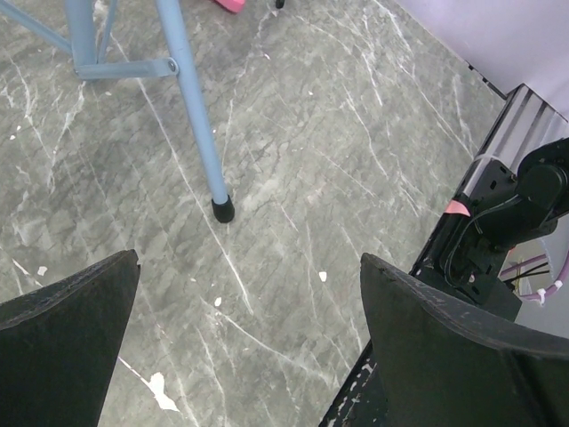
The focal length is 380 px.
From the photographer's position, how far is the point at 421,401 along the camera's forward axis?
9.2cm

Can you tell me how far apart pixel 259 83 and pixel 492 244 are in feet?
1.063

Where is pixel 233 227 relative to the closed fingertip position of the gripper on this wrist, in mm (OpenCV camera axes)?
(-34, -5, 213)

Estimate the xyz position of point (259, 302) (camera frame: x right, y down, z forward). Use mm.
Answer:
(-23, 80, 345)

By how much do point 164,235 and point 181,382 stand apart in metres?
0.123

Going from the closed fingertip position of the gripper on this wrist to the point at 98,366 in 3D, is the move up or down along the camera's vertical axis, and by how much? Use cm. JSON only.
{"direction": "down", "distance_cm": 2.8}

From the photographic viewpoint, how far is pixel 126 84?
0.375 meters

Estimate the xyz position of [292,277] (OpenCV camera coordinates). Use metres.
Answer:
(0.008, 0.060, 0.366)

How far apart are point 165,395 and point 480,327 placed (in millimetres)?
276

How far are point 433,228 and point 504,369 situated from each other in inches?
16.26

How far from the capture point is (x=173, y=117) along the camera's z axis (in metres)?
0.380

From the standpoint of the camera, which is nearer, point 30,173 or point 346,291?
point 30,173

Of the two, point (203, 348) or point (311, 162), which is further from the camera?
point (311, 162)

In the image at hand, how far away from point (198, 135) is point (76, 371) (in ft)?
0.676

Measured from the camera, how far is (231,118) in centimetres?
40.4

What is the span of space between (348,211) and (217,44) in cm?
23.9

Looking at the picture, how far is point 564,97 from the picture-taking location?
0.608m

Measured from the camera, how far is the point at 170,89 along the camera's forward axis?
1.279 ft

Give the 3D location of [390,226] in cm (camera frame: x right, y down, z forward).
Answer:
(11.6, 1.4, 42.9)

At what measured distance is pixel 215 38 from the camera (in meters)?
0.436

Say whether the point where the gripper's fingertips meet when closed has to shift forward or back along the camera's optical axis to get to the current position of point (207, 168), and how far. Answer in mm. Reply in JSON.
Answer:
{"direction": "forward", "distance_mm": 154}

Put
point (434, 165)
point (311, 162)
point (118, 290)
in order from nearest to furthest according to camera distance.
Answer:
point (118, 290) < point (311, 162) < point (434, 165)

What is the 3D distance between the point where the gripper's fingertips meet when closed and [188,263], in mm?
200

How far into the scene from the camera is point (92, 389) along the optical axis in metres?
0.107

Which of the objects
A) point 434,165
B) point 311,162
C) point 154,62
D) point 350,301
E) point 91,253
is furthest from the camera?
point 434,165

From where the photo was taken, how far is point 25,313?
0.081 meters
